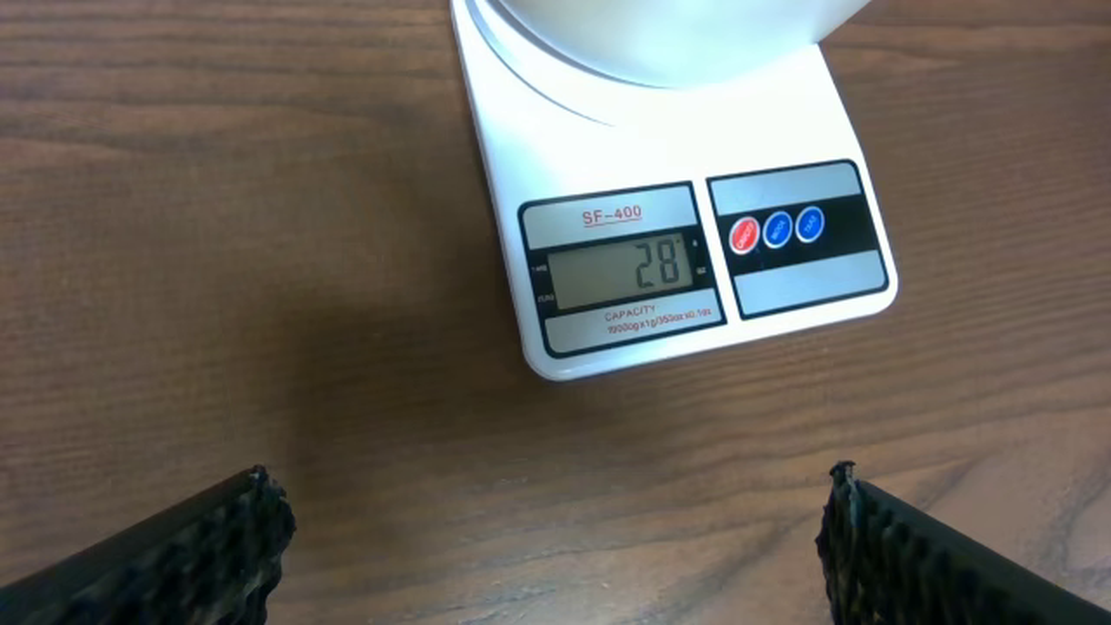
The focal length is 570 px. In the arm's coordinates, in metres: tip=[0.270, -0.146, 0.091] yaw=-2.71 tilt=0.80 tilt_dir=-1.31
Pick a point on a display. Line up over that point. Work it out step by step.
Display: at (634, 268)
Where the gripper would land: (503, 508)
Offset right in the image ≈ 0.041 m
Offset up in the image ≈ 0.081 m
Image right, in the arm's axes = (cos(yaw), sin(yaw)) = (cos(-2.71), sin(-2.71)) = (-0.908, -0.418)
Image up, in the arm's axes = (-sin(yaw), cos(yaw)) = (0.418, -0.908)
Move = offset right × image right + offset up × image up = 0.041 × (-0.908, -0.418) + 0.081 × (0.418, -0.908) = (-0.003, -0.091) m
New position = tip + move = (0.270, -0.146) + (-0.003, -0.091) = (0.267, -0.237) m
Length of the move = √((-0.003)² + (-0.091)²) = 0.091 m
Lined up to begin with (within 0.02 m)? 0.091 ≥ 0.02, so no
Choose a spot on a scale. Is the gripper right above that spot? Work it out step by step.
Scale: at (688, 209)
Where the gripper would land: (503, 508)
Offset right in the image ≈ 0.062 m
Offset up in the image ≈ 0.106 m
Image right, in the arm's axes = (cos(yaw), sin(yaw)) = (cos(-2.71), sin(-2.71)) = (-0.908, -0.418)
Image up, in the arm's axes = (-sin(yaw), cos(yaw)) = (0.418, -0.908)
Move = offset right × image right + offset up × image up = 0.062 × (-0.908, -0.418) + 0.106 × (0.418, -0.908) = (-0.012, -0.122) m
New position = tip + move = (0.270, -0.146) + (-0.012, -0.122) = (0.258, -0.268) m
Length of the move = √((-0.012)² + (-0.122)²) = 0.123 m
Lined up (within 0.02 m)? 0.123 ≥ 0.02, so no
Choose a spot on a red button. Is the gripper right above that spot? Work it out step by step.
Red button: at (747, 228)
Where the gripper would land: (503, 508)
Offset right in the image ≈ 0.085 m
Offset up in the image ≈ 0.101 m
Image right, in the arm's axes = (cos(yaw), sin(yaw)) = (cos(-2.71), sin(-2.71)) = (-0.908, -0.418)
Image up, in the arm's axes = (-sin(yaw), cos(yaw)) = (0.418, -0.908)
Move = offset right × image right + offset up × image up = 0.085 × (-0.908, -0.418) + 0.101 × (0.418, -0.908) = (-0.035, -0.127) m
New position = tip + move = (0.270, -0.146) + (-0.035, -0.127) = (0.235, -0.273) m
Length of the move = √((-0.035)² + (-0.127)²) = 0.132 m
Lined up (within 0.02 m)? 0.132 ≥ 0.02, so no
